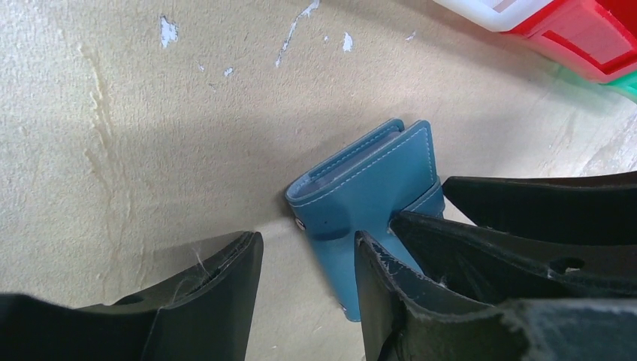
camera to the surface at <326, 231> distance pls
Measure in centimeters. Estimated at 14.8 centimeters.
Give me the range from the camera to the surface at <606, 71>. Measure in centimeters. 19.3 centimeters or so.
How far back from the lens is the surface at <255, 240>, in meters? It's about 0.130 meters away.
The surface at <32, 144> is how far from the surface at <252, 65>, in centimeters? approx 7.4 centimeters
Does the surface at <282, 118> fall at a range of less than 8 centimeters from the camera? No
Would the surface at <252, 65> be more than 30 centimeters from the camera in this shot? No
